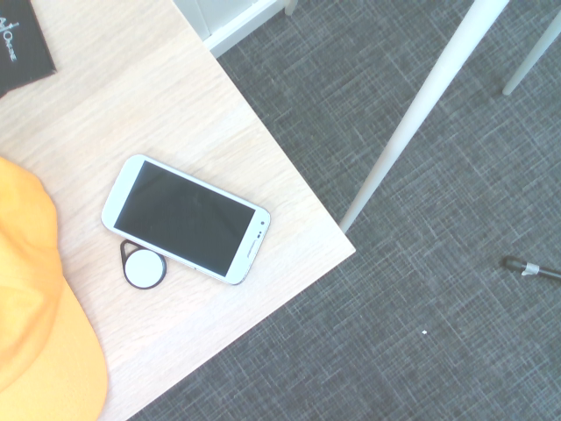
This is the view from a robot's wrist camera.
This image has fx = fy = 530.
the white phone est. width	3in
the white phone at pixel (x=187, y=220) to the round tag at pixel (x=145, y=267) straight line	2in
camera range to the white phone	17in
